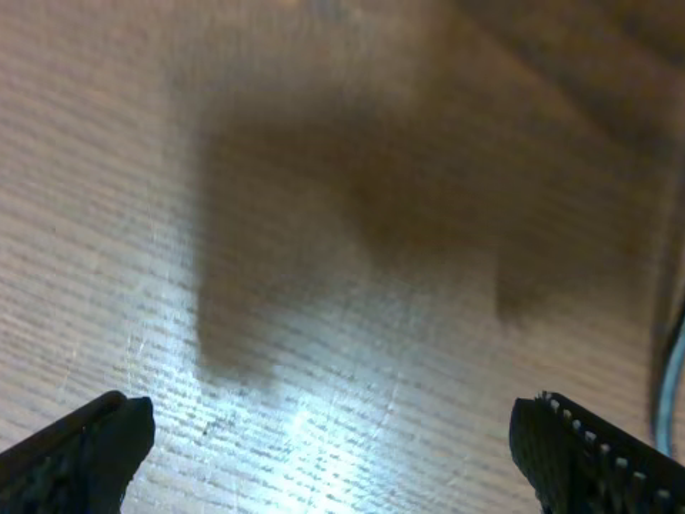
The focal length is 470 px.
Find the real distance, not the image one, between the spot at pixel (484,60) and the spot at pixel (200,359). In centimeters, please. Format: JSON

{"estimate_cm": 10.4}

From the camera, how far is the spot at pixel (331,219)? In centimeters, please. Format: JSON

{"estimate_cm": 11.6}

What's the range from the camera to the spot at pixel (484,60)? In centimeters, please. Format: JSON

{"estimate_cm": 10.8}

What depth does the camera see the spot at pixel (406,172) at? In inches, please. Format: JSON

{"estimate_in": 4.5}

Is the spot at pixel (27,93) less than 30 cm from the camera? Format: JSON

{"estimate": true}

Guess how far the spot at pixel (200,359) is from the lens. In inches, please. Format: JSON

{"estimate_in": 4.9}

